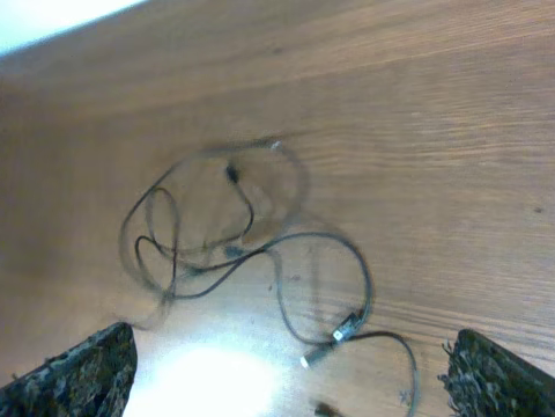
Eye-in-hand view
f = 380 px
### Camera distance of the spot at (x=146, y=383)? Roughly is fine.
The spot at (x=146, y=383) appears at a camera distance of 56 cm.

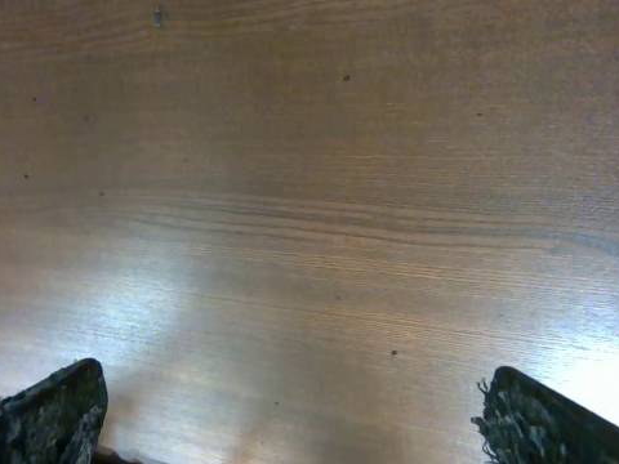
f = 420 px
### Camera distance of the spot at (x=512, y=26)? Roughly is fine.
The spot at (x=512, y=26) appears at a camera distance of 28 cm.

